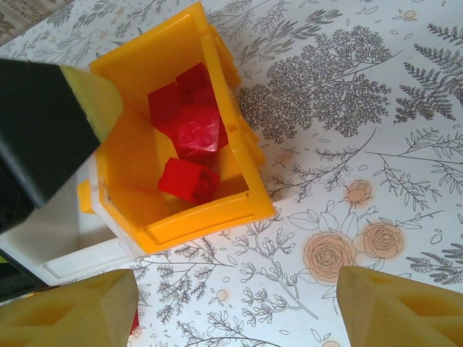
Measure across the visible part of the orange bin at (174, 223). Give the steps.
Physical size ≈ 18.1 cm
Endpoints: (136, 38), (198, 236)
Apparent size = √((198 − 136)² + (236 − 38)²) = 207 px
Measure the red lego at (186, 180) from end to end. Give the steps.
Physical size ≈ 4.9 cm
Endpoints: (163, 172), (215, 190)
Apparent size = √((215 − 163)² + (190 − 172)²) = 55 px
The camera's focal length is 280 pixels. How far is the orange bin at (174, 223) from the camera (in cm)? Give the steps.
Distance from the camera = focal length × physical size / apparent size = 280 × 18.1 / 207 = 24.5 cm
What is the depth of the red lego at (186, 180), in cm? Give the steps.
Distance from the camera = focal length × physical size / apparent size = 280 × 4.9 / 55 = 24.9 cm
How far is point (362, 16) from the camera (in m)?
0.258
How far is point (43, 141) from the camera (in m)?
0.112
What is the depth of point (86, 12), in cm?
42.5
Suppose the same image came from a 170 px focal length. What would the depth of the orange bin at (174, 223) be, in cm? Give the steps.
Distance from the camera = focal length × physical size / apparent size = 170 × 18.1 / 207 = 14.9 cm
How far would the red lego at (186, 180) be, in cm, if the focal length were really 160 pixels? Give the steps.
Distance from the camera = focal length × physical size / apparent size = 160 × 4.9 / 55 = 14.3 cm
